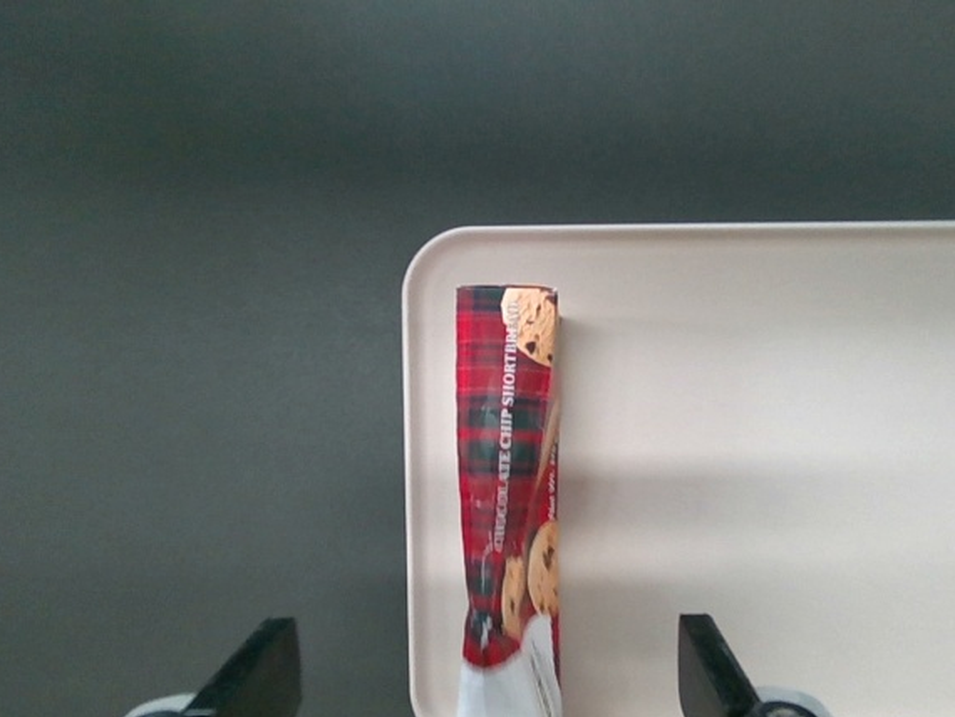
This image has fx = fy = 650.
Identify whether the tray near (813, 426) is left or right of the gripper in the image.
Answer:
right
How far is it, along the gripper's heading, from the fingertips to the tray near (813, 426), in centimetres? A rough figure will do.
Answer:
17
